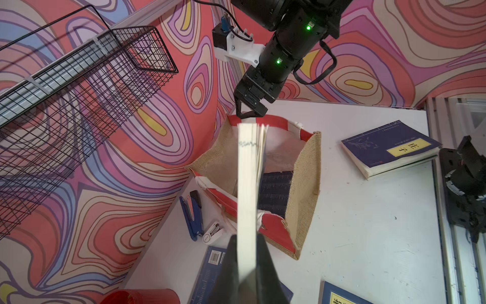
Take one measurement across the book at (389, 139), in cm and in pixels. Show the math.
Actual span ≈ 14.2 cm
Edge pixels: (384, 124), (400, 168)
Apparent span = sqrt((400 - 384)^2 + (168 - 124)^2) = 47 px
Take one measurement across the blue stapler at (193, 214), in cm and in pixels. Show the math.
Actual span ≈ 13.4 cm
Edge pixels: (188, 196), (200, 235)
Apparent span = sqrt((200 - 188)^2 + (235 - 196)^2) = 41 px
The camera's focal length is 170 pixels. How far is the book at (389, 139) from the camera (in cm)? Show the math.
Distance from the camera = focal length * actual span / apparent span = 170 * 14.2 / 47 = 51.4 cm
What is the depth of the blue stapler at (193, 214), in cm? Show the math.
Distance from the camera = focal length * actual span / apparent span = 170 * 13.4 / 41 = 55.6 cm
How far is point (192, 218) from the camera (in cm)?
54.3
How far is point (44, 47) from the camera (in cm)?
33.1
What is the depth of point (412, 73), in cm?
54.7
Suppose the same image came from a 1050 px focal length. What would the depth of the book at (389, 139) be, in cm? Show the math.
Distance from the camera = focal length * actual span / apparent span = 1050 * 14.2 / 47 = 317.2 cm
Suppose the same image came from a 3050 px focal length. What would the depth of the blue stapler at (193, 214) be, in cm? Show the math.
Distance from the camera = focal length * actual span / apparent span = 3050 * 13.4 / 41 = 996.8 cm
